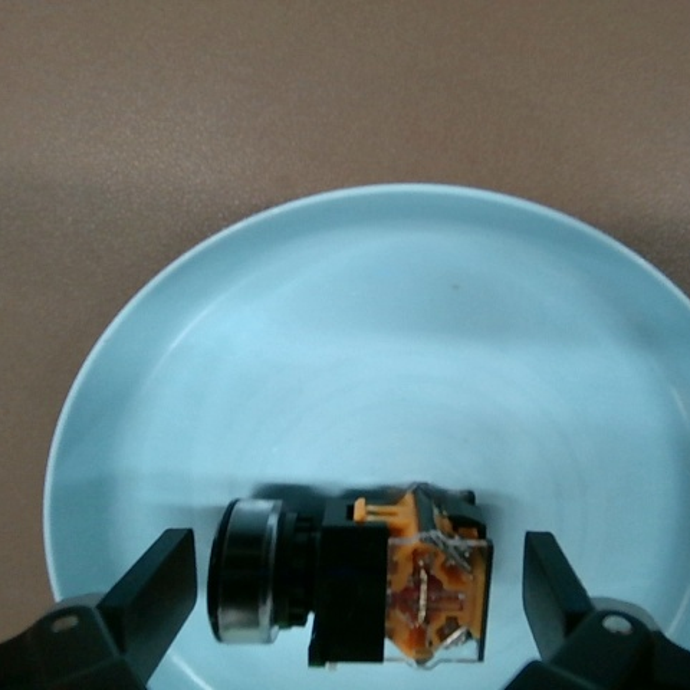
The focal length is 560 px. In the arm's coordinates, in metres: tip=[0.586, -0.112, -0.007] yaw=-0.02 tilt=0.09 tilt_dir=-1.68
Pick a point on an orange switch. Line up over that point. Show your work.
Orange switch: pixel (362, 587)
Spot straight below the gripper: (359, 561)
Error right in the picture ≈ 0.003 m
Error up in the picture ≈ 0.012 m (measured in the arm's xy plane; from this camera angle, the point appears below the landing spot)
Picture right, in the arm's axes = (cos(yaw), sin(yaw)) = (cos(-0.02), sin(-0.02)) = (1.000, -0.020)
Picture up, in the arm's axes = (-sin(yaw), cos(yaw)) = (0.020, 1.000)
Move = error right * picture right + error up * picture up = 0.003 * (1.000, -0.020) + 0.012 * (0.020, 1.000) = (0.003, 0.012) m
Target = tip + move = (0.586, -0.112) + (0.003, 0.012) = (0.589, -0.100) m
Length of the move = sqrt(0.003^2 + 0.012^2) = 0.012 m
Lined up before the move (within 0.02 m)? 0.012 < 0.02, so yes
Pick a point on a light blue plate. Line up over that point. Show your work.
Light blue plate: pixel (419, 331)
Spot straight below the gripper: (359, 561)
Error right in the picture ≈ 0.018 m
Error up in the picture ≈ 0.069 m
Picture right, in the arm's axes = (cos(yaw), sin(yaw)) = (cos(-0.02), sin(-0.02)) = (1.000, -0.020)
Picture up, in the arm's axes = (-sin(yaw), cos(yaw)) = (0.020, 1.000)
Move = error right * picture right + error up * picture up = 0.018 * (1.000, -0.020) + 0.069 * (0.020, 1.000) = (0.019, 0.069) m
Target = tip + move = (0.586, -0.112) + (0.019, 0.069) = (0.605, -0.043) m
Length of the move = sqrt(0.019^2 + 0.069^2) = 0.072 m
Lined up before the move (within 0.02 m)? 0.072 >= 0.02, so no
